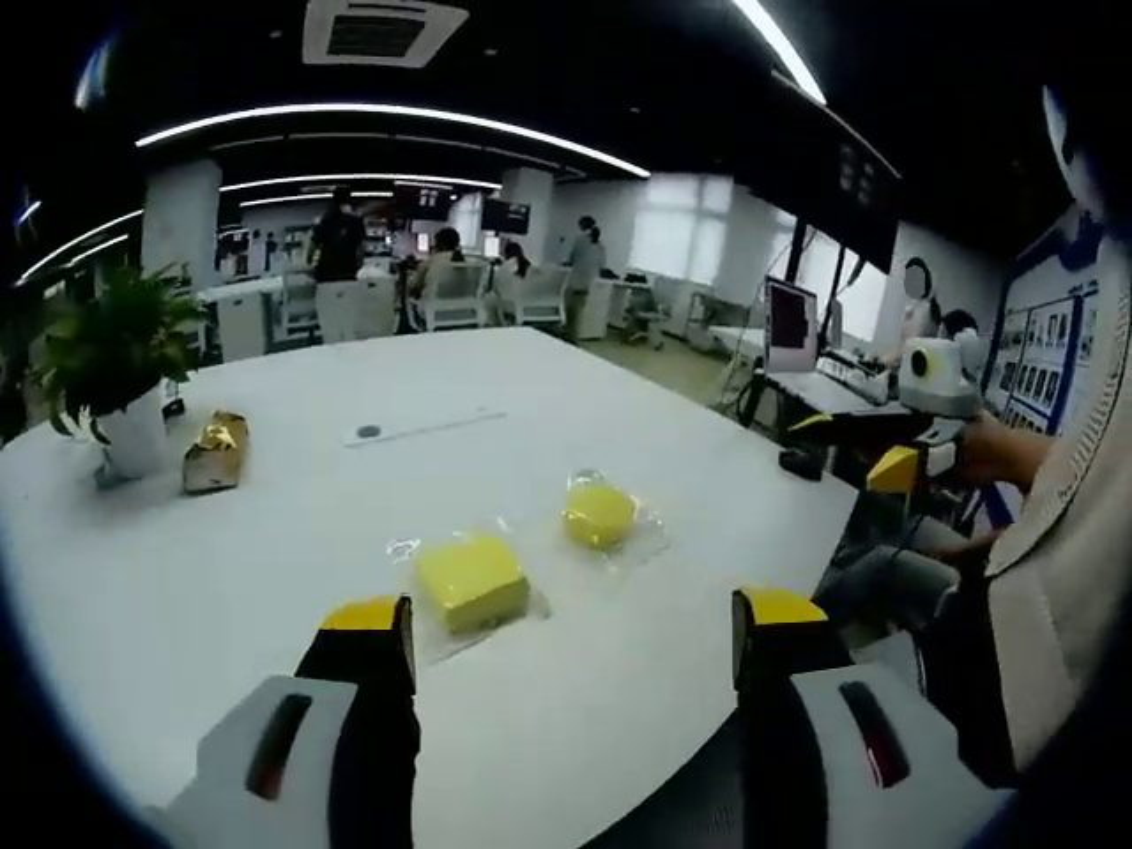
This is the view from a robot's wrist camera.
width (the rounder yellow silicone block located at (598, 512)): 75 millimeters
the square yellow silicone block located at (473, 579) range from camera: 293 millimeters
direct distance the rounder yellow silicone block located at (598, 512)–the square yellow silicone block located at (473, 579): 165 millimeters
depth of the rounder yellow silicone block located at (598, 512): 407 millimeters
